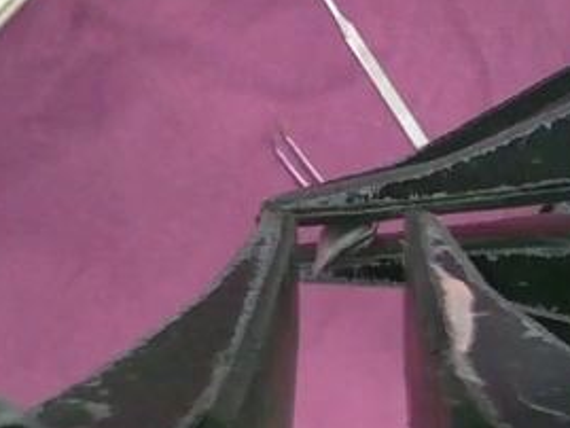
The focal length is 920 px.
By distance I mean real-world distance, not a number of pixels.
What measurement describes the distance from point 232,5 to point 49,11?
91mm

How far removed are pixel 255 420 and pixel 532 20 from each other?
55.1 cm

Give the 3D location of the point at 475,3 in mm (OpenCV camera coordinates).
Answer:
(118, -130, 549)

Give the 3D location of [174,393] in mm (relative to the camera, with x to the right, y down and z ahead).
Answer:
(-9, 15, 81)

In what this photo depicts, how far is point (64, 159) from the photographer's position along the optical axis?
334mm

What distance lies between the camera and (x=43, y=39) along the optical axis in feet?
1.083

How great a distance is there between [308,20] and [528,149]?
0.304 metres

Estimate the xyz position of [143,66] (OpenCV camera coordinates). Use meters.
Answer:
(-0.055, -0.058, 0.361)

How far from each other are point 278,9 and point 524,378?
35.7 cm

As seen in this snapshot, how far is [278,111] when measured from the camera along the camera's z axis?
416 millimetres

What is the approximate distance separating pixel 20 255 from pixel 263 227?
0.674 ft

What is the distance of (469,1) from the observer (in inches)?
21.39

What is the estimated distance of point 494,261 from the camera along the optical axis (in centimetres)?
14.7

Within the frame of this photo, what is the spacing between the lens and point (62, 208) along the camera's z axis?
33.3cm

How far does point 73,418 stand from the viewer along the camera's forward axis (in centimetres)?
7.5

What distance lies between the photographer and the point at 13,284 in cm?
31.9

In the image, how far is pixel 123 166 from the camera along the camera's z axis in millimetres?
353
